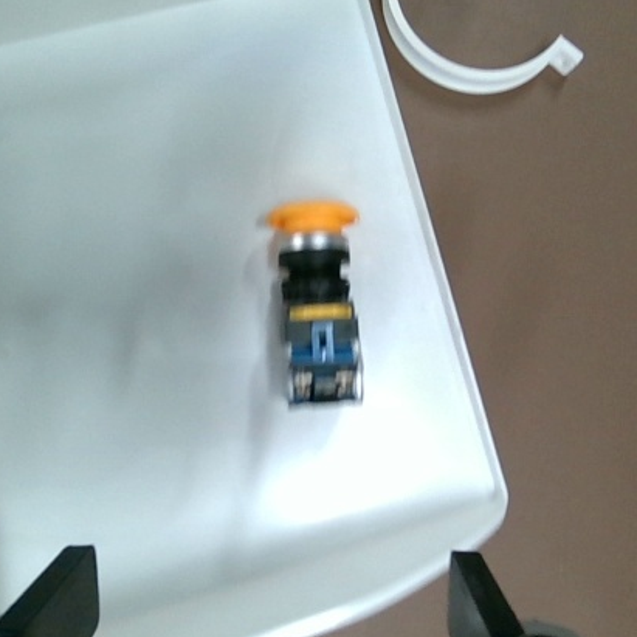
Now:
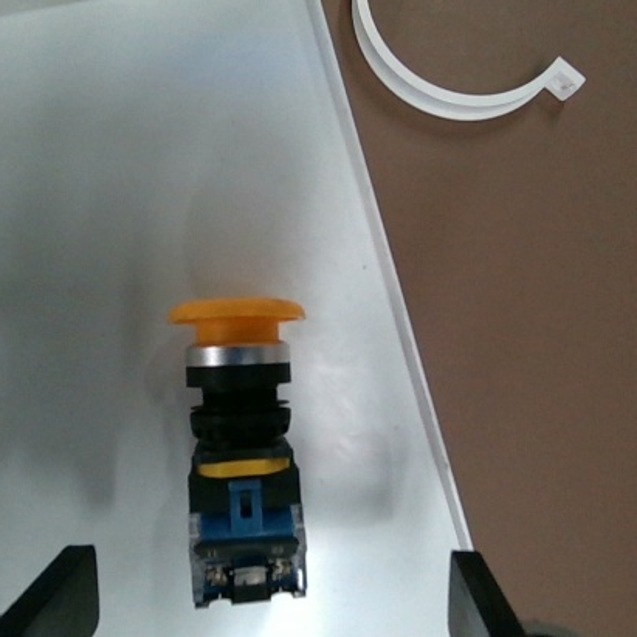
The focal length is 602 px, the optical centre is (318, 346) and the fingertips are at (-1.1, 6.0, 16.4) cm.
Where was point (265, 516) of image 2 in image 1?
[335, 346]
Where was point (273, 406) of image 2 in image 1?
[338, 278]
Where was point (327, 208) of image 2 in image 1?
[372, 148]
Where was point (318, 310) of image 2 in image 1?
[365, 222]
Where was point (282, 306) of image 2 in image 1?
[343, 210]
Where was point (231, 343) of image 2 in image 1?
[308, 236]
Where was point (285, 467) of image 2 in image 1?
[348, 315]
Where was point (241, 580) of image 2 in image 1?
[318, 392]
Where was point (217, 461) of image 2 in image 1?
[304, 307]
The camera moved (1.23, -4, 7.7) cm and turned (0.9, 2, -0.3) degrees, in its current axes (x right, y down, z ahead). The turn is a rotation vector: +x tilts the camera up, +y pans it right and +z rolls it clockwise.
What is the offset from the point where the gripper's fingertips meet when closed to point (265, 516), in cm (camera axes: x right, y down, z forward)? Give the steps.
In image 1: (335, 346)
Lens distortion: small
Corrected for the turn = (335, 346) rotated by (-0.9, -2, 0.3) degrees = (314, 355)
Parallax in y = 355 - 516 = -161 px
Pixels from centre = 355 - 346 = 9 px
Depth = (focal length * move down - pixels from centre * move ahead) / parallax = (602 * (-4) - 9 * 7.7) / (-161) = (-2408 - 69.3) / (-161) = -2477.3 / (-161) = 15.4 cm
Right of the camera = (x - centre x) * depth / focal length = (265 - 318) * 15.4 / 602 = -1.4 cm
Down from the camera = (y - centre y) * depth / focal length = (516 - 346) * 15.4 / 602 = 4.3 cm
Offset = (right, down, depth) - fingertips = (-1.4, 4.3, 15.4) - (-1.1, 6.0, 16.4) = (-0.3, -1.7, -1.0) cm
Is that point where the fingertips would close? maybe
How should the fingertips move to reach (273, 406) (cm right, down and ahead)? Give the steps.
In image 1: (338, 278)
Lens distortion: small
Corrected for the turn = (338, 278) rotated by (-0.9, -2, 0.3) degrees = (317, 288)
Parallax in y = 288 - 406 = -118 px
Pixels from centre = 288 - 346 = -58 px
Depth = (focal length * move down - pixels from centre * move ahead) / parallax = (602 * (-4) - (-58) * 7.7) / (-118) = (-2408 - (-446.6)) / (-118) = -1961.4 / (-118) = 16.6 cm
Right of the camera = (x - centre x) * depth / focal length = (273 - 318) * 16.6 / 602 = -1.2 cm
Down from the camera = (y - centre y) * depth / focal length = (406 - 346) * 16.6 / 602 = 1.7 cm
Offset = (right, down, depth) - fingertips = (-1.2, 1.7, 16.6) - (-1.1, 6.0, 16.4) = (-0.1, -4.3, 0.2) cm
Is that point where the fingertips would close? no
